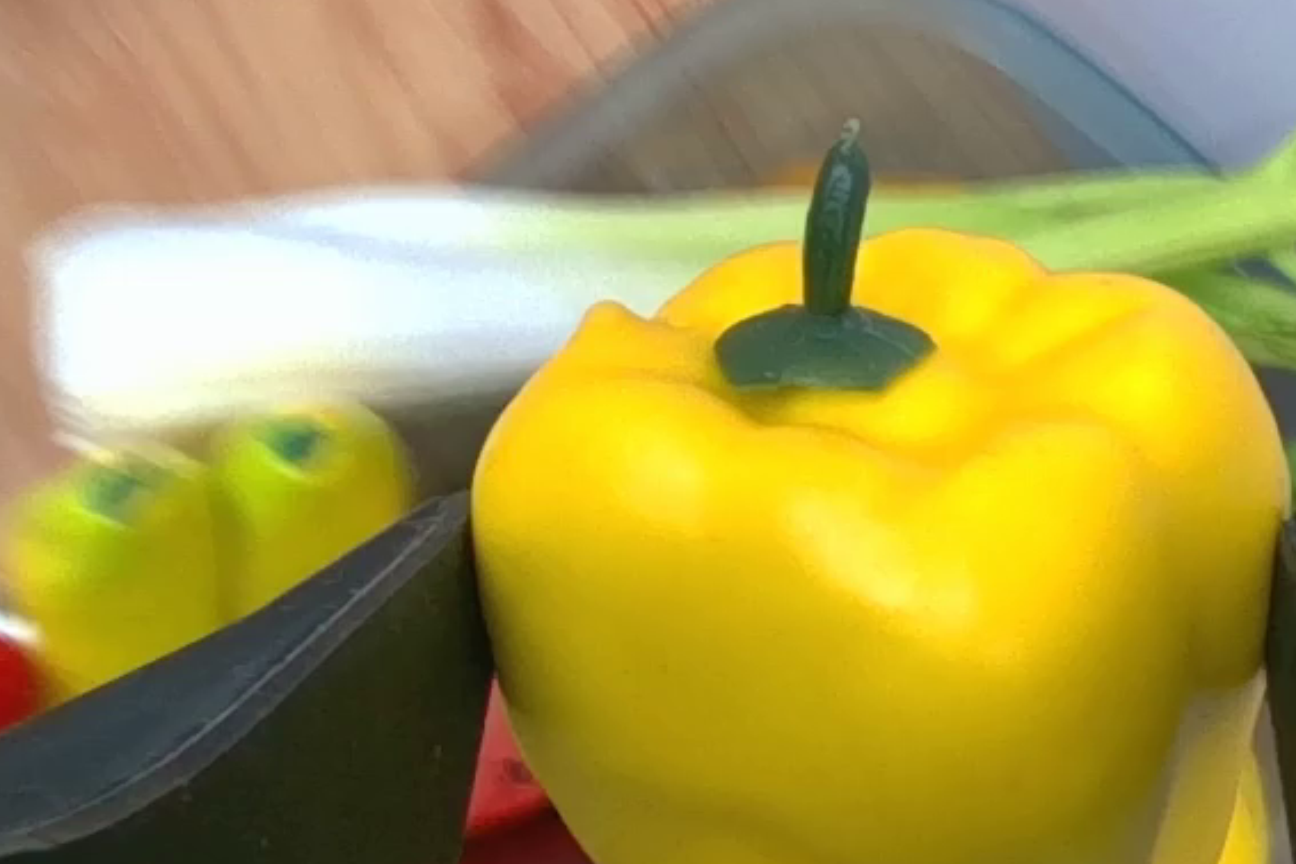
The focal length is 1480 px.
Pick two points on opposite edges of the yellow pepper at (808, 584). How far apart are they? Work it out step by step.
Physical span ~ 7.9 cm
Endpoints: (497, 426), (1232, 801)
Apparent span = sqrt((1232 - 497)**2 + (801 - 426)**2) = 825 px
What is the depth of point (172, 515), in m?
0.228
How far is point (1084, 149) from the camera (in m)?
0.386
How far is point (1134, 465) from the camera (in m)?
0.122
